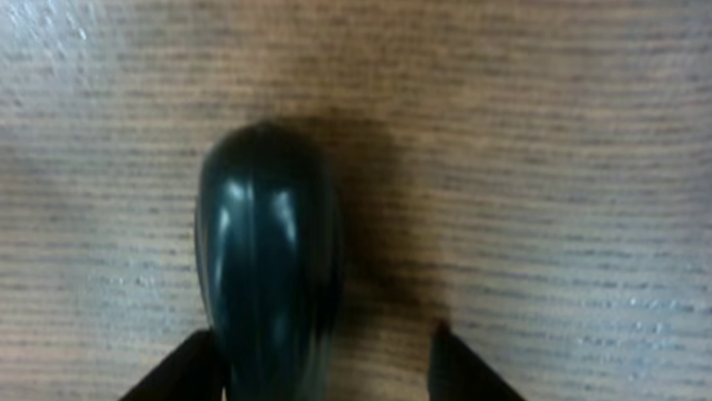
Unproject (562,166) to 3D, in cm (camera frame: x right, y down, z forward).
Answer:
(3.4, -0.6, 8.5)

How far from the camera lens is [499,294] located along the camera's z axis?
0.10 meters

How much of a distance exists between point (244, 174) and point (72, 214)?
43mm

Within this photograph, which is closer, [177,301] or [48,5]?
[48,5]

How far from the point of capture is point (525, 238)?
91 millimetres

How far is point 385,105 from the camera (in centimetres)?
8.1

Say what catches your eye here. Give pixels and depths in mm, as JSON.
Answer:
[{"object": "dark handle", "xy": [270, 251], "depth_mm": 73}]

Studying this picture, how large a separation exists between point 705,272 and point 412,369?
0.06m

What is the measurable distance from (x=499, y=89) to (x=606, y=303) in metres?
0.05

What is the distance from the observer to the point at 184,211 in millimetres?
90

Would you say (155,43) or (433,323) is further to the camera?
(433,323)

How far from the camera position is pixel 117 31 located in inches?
3.04

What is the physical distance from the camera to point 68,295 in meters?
0.10

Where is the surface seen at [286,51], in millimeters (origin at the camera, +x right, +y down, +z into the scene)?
(-11, -24, 78)

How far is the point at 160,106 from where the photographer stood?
8.2 cm

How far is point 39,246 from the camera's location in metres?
0.09

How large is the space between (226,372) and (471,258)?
0.156 ft

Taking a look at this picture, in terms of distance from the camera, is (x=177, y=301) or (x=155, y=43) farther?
(x=177, y=301)
